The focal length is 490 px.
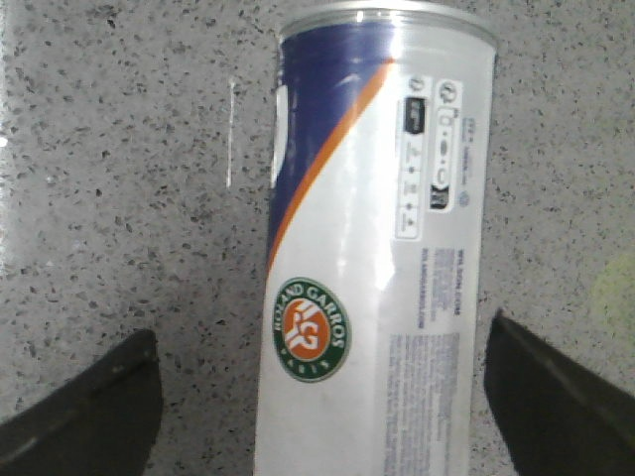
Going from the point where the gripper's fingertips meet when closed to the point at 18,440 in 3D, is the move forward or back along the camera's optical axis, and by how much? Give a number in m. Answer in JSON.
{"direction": "back", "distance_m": 0.045}

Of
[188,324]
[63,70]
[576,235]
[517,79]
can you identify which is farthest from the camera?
[576,235]

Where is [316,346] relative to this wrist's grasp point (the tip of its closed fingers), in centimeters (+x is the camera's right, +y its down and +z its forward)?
(-0.3, -0.1, 1.1)

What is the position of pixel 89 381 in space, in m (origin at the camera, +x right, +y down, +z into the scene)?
(-0.041, 0.028, 0.090)

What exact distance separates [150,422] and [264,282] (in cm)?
9.1

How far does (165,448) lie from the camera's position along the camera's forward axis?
18.2 centimetres

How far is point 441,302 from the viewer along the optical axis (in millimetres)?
130

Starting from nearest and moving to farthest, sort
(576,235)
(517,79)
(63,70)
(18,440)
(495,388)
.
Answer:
(18,440), (495,388), (63,70), (517,79), (576,235)

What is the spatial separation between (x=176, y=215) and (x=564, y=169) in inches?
7.80

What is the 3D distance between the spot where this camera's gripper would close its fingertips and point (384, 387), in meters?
0.020

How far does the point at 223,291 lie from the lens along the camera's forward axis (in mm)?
187

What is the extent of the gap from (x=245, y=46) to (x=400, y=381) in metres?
0.133

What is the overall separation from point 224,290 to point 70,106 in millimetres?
83

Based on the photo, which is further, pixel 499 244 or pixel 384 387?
pixel 499 244

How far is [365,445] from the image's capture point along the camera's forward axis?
12.8 centimetres

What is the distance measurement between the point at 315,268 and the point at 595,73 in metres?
0.222

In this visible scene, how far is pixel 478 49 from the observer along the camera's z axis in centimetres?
12.8

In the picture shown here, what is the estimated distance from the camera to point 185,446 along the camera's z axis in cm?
18.5

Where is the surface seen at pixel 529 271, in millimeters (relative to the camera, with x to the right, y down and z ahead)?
(109, 23, 251)

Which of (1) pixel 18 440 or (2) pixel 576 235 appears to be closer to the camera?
(1) pixel 18 440

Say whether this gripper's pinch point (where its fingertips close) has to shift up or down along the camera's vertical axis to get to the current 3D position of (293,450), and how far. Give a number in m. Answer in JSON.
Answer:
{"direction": "down", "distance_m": 0.029}

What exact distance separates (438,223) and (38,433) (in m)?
0.095

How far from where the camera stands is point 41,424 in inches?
3.00

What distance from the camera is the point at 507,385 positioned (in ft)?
0.343

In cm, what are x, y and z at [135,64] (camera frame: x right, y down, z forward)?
(-6.2, -5.6, 17.1)

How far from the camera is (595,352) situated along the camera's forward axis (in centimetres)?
27.3

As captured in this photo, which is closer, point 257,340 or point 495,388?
point 495,388
